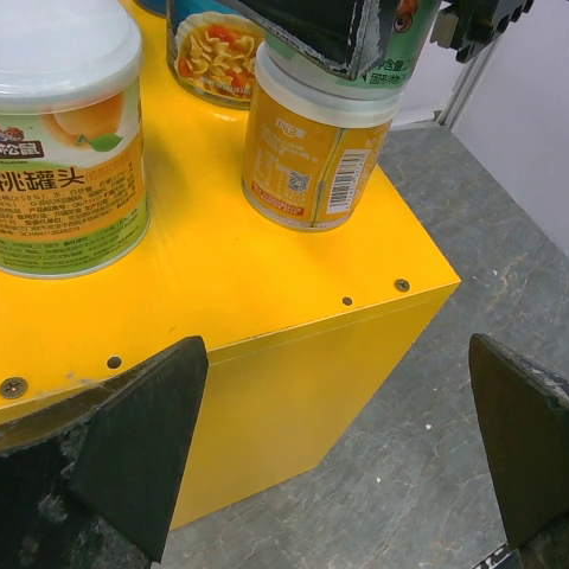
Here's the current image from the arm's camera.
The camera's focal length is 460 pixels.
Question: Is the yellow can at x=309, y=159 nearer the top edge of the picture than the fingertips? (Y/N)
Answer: Y.

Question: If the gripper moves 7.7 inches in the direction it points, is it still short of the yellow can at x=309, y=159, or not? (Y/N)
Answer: N.

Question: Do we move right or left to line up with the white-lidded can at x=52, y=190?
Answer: left

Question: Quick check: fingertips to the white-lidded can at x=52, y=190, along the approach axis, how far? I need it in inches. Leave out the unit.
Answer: 1.7

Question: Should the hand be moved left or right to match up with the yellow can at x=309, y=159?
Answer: left

